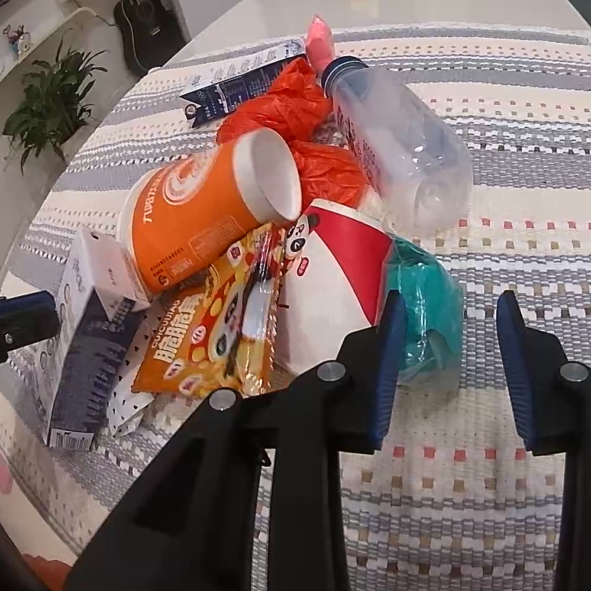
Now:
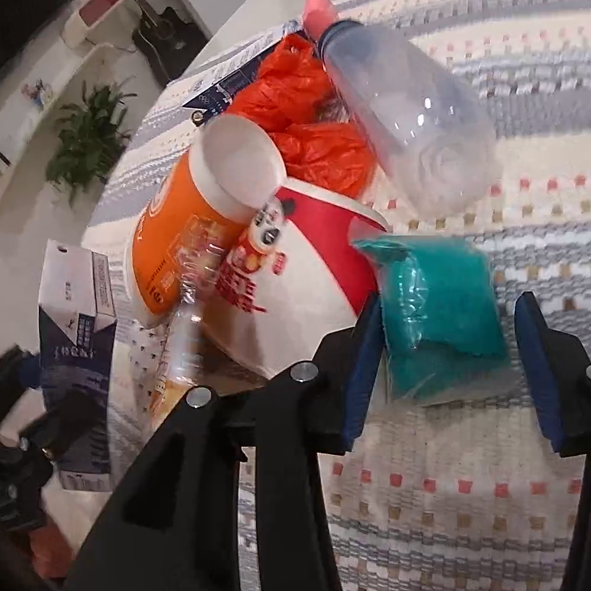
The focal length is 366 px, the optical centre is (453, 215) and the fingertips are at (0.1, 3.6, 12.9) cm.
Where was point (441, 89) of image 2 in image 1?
[432, 135]
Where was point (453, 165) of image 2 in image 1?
[436, 198]
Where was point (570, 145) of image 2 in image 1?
[524, 195]
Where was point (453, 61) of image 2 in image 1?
[435, 112]
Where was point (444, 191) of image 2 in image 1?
[427, 218]
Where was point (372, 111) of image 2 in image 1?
[375, 143]
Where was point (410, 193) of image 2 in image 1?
[401, 215]
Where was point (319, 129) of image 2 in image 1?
[318, 148]
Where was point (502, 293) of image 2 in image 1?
[465, 301]
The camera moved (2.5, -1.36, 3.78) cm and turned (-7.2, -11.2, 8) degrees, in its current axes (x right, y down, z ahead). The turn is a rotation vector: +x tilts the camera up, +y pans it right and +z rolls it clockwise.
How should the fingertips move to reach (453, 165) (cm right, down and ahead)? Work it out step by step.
Match in image 1: (436, 198)
Lens distortion: small
Without the rotation = (436, 198) rotated by (7.2, 11.2, -8) degrees = (503, 149)
Disparity in x = 503 - 453 = 50 px
Pixels from centre = 503 - 453 = 50 px
Depth = (focal length · move right - pixels from centre · move ahead) / disparity = (366 · 2.5 - 50 · 3.78) / 50 = (915 - 189) / 50 = 726 / 50 = 14.5 cm
Right of the camera = (x - centre x) · depth / focal length = (453 - 453) · 14.5 / 366 = 0.0 cm
Down from the camera = (y - centre y) · depth / focal length = (165 - 215) · 14.5 / 366 = -2.0 cm
Offset = (right, down, depth) - fingertips = (0.0, -2.0, 14.5) - (0.1, 3.6, 12.9) = (-0.1, -5.6, 1.6) cm
Between the fingers? no
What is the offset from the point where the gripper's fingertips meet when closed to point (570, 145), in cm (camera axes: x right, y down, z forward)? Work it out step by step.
Match in image 1: (524, 195)
Lens distortion: too large to triangulate
Depth ≈ 16.9 cm
Right of the camera ≈ 5.7 cm
Down from the camera ≈ -3.4 cm
Offset = (right, down, depth) - fingertips = (5.7, -3.4, 16.9) - (0.1, 3.6, 12.9) = (5.6, -7.0, 4.0) cm
Between the fingers? no
